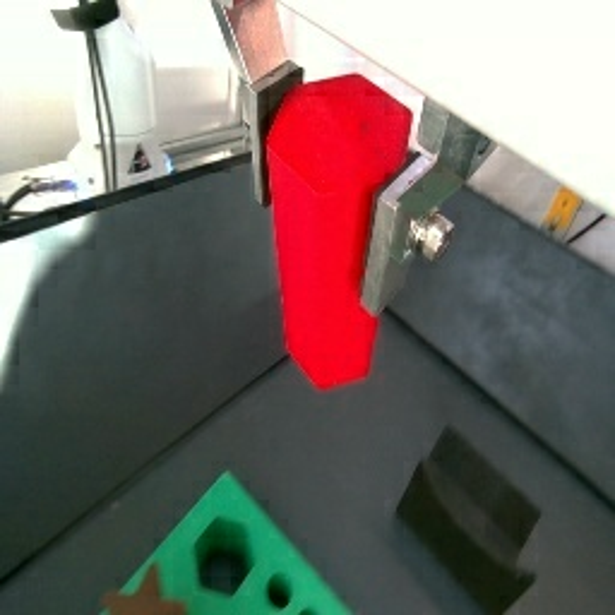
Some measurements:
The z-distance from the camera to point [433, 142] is 109 mm.
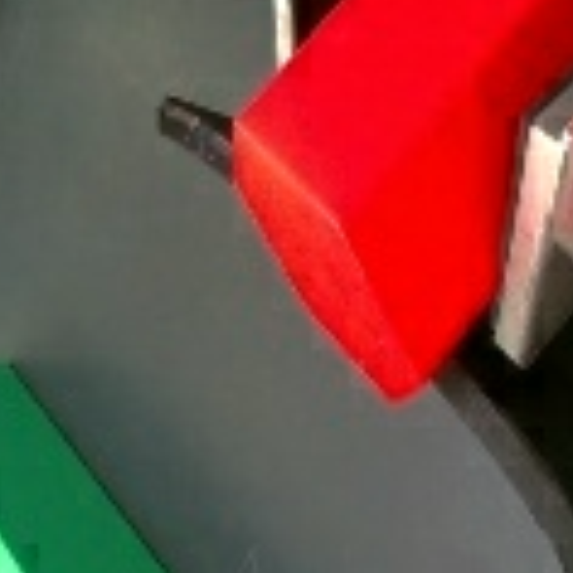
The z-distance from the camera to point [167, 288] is 288 mm.
